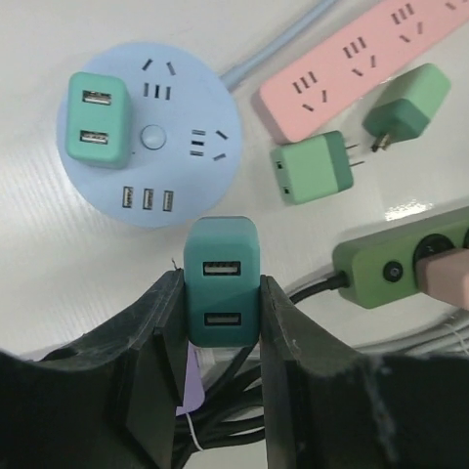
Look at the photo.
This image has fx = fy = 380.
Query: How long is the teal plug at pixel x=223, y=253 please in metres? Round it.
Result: about 0.05 meters
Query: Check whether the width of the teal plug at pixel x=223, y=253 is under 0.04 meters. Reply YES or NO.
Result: YES
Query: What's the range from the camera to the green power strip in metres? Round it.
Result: about 0.27 meters
